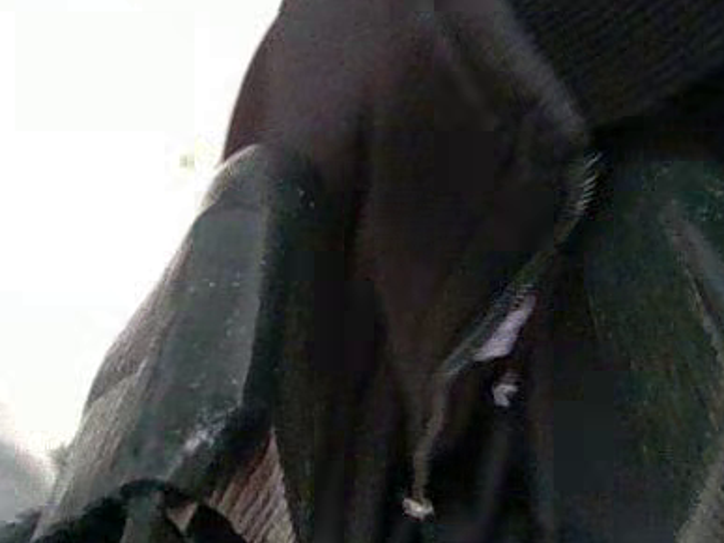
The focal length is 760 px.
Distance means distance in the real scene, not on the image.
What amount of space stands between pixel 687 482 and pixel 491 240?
0.103ft

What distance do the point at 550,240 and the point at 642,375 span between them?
0.02 meters

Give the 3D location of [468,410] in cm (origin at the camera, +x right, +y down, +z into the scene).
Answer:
(1.9, 2.5, 13.9)

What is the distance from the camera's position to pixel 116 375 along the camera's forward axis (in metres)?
0.06

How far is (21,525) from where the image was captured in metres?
0.41

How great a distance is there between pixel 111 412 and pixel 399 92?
47mm

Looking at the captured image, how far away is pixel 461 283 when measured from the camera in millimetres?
92

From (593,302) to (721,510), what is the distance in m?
0.03

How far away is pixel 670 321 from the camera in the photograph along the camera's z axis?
0.220 ft

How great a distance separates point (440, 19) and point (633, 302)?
35 mm

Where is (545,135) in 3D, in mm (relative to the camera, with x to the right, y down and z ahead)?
(18, -13, 72)

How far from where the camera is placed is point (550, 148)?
0.238ft

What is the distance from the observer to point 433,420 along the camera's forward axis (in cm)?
12.5

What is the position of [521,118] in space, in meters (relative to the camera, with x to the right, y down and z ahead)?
(0.016, -0.015, 0.073)

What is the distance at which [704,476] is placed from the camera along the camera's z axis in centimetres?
6.5

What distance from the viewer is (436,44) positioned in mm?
78

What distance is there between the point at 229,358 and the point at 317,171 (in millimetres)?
38

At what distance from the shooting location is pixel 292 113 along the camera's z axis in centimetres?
10.9
